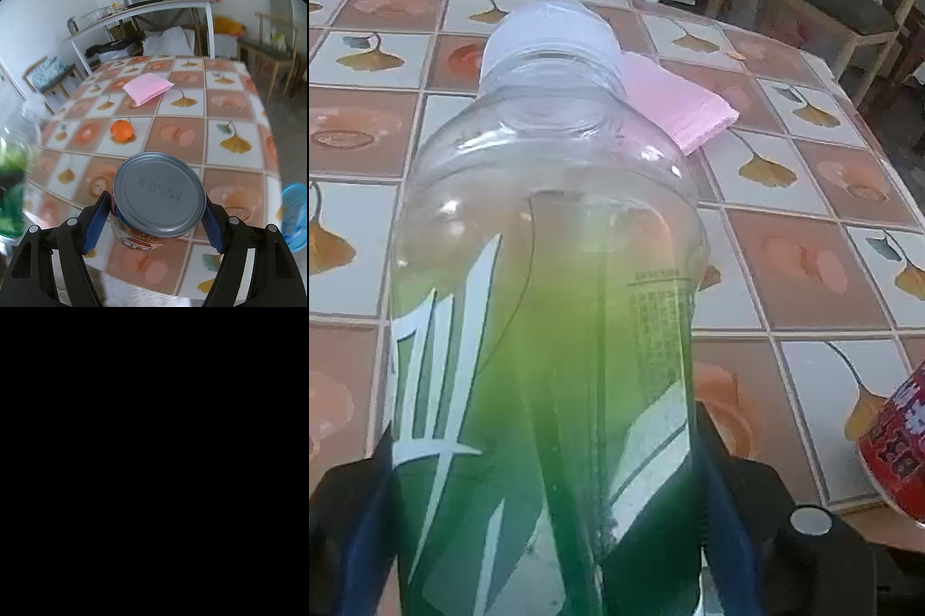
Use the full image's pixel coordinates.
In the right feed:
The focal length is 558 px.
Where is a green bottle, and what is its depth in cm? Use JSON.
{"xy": [549, 428], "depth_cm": 8.7}
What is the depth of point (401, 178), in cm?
31.0
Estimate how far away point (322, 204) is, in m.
0.285
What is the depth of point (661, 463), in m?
0.090
